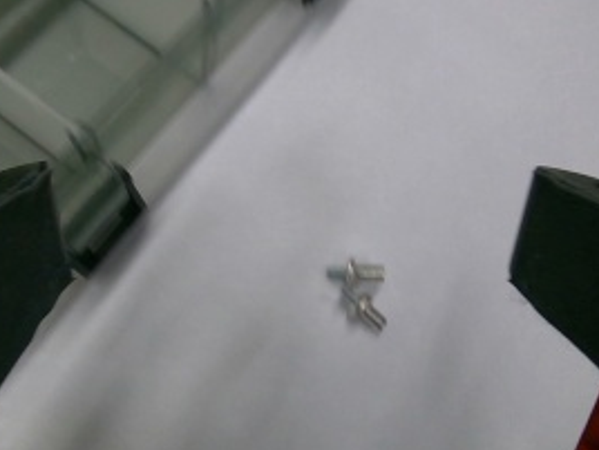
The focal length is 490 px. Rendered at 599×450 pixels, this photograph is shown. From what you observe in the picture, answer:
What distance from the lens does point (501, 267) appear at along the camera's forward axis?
164mm

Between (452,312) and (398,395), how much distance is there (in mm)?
31

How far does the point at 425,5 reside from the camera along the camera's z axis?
0.188 m

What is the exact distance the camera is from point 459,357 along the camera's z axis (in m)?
0.153

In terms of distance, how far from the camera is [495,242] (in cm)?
16.6

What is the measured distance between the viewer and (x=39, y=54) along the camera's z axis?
0.491 feet

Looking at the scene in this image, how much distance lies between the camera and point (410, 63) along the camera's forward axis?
0.587ft

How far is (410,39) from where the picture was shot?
7.16 inches

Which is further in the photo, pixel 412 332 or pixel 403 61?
pixel 403 61

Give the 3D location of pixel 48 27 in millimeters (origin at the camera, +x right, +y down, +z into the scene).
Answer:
(-82, -64, 153)

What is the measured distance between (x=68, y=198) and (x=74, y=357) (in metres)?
0.049

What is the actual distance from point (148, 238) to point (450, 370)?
0.100 meters

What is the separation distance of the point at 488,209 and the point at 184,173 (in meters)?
0.102

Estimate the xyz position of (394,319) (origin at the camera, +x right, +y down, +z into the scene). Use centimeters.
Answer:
(2.9, 2.9, 15.2)

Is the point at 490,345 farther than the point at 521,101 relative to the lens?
No

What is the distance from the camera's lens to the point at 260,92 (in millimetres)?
163

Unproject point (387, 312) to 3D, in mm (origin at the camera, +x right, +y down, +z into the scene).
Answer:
(27, 27, 152)

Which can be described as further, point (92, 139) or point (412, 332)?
point (412, 332)

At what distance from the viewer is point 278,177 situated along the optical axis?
0.156 meters

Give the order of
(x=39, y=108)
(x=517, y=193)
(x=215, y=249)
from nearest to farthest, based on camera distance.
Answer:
(x=39, y=108), (x=215, y=249), (x=517, y=193)

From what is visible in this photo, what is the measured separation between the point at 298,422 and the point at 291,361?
0.055 ft

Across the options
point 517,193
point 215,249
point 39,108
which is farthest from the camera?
point 517,193

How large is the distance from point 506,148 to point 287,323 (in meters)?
0.100
